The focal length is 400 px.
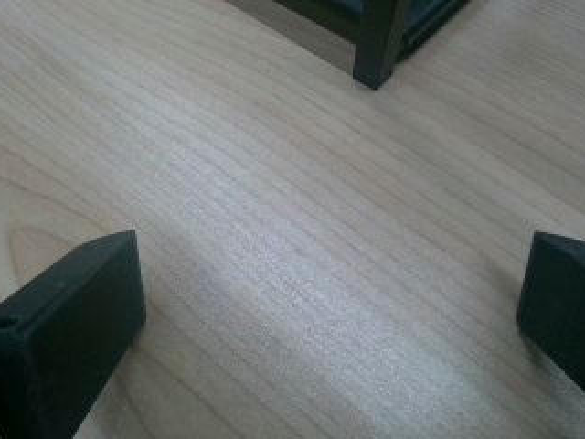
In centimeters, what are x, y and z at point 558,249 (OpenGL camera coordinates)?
(3.2, -0.4, -4.8)

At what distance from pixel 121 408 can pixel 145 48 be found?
0.075 meters

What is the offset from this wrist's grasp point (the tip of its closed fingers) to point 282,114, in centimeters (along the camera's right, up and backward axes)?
(-1.1, 2.8, 3.2)

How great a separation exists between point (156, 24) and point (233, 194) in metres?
0.052

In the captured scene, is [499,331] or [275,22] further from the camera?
[275,22]

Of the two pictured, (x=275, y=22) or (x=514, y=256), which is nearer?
(x=514, y=256)

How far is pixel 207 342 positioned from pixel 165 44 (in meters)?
0.068

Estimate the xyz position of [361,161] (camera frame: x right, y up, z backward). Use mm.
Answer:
(13, 11, -74)

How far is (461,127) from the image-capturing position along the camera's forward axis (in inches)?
2.99

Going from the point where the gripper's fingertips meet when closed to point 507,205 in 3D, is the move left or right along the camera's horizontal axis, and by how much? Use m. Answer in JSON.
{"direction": "right", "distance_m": 0.028}

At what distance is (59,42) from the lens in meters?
0.094

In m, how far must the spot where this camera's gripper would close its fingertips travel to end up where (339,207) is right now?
0.043

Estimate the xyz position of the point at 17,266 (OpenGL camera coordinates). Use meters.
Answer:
(-0.049, -0.008, -0.070)

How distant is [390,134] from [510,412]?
50mm

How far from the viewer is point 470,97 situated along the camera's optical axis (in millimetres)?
79

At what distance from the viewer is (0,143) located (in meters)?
0.082

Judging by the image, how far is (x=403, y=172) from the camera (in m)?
0.073

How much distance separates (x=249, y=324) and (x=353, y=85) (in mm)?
52

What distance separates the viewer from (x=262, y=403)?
0.058 meters

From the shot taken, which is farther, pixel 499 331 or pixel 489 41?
pixel 489 41

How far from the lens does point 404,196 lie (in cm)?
7.0

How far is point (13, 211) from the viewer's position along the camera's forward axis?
0.075 meters

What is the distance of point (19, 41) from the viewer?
9.6 centimetres

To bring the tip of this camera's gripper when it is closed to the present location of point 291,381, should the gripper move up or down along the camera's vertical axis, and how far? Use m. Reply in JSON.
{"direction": "down", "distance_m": 0.018}

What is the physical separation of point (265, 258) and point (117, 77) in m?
0.055
